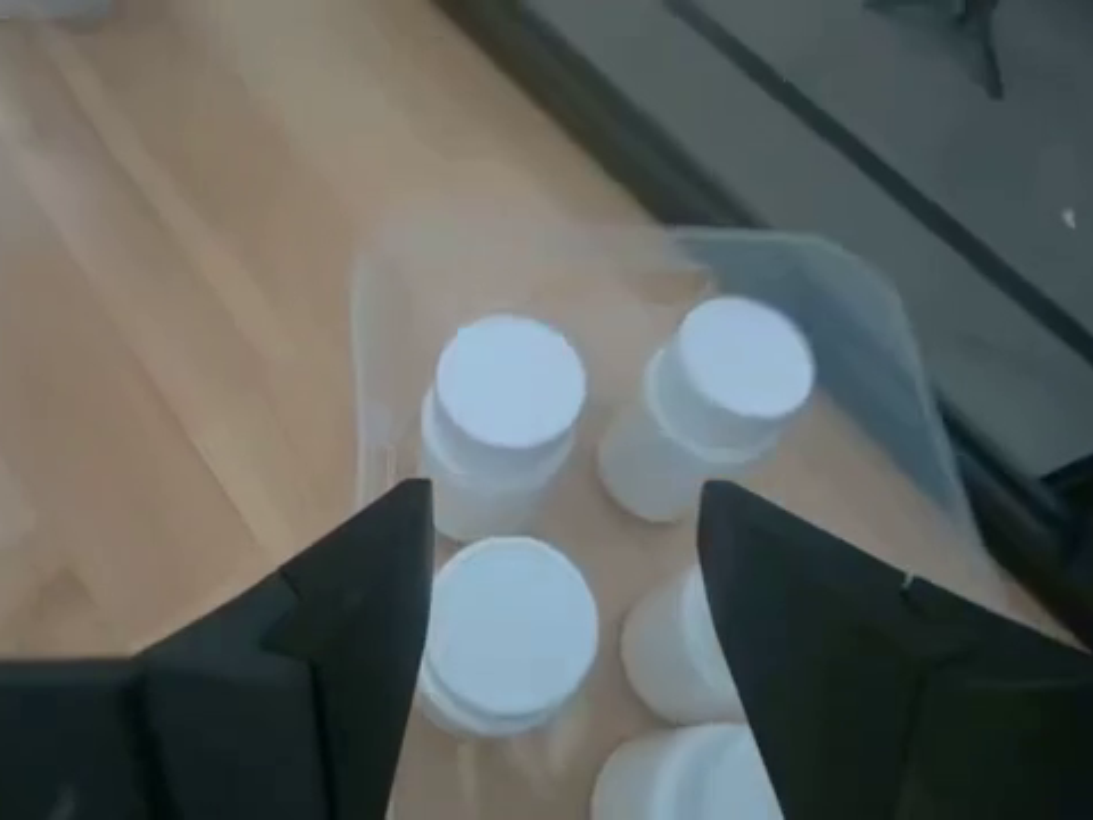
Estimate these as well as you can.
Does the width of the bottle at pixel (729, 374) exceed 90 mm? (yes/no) No
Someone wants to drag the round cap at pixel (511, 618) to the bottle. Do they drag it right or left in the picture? right
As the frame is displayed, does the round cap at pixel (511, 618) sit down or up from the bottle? down
